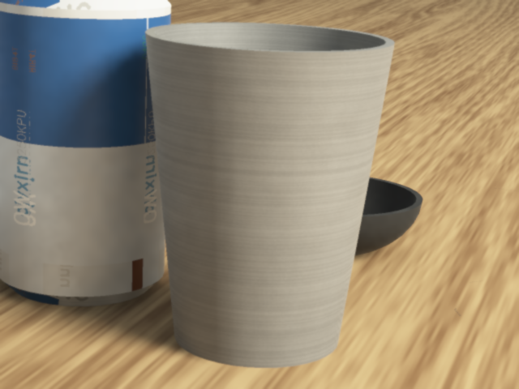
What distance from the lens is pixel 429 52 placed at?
4.340ft

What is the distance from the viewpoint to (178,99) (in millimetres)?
388

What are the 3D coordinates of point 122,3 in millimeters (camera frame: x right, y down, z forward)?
(-50, -70, 435)

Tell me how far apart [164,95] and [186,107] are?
1.2 centimetres

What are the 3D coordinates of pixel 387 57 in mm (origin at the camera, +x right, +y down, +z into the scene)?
(43, -46, 397)

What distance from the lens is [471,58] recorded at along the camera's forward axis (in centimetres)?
128.2

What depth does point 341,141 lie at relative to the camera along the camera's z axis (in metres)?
0.389

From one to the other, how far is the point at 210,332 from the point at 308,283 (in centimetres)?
3.9

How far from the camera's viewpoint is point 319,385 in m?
0.397

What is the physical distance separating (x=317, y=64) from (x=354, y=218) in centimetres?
6.3

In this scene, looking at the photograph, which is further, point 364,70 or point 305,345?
point 305,345

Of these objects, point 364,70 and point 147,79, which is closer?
point 364,70

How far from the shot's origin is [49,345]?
421mm

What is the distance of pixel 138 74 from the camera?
44.4 centimetres

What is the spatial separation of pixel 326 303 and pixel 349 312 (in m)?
0.060

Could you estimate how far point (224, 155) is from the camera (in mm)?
385

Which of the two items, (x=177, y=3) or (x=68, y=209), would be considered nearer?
(x=68, y=209)
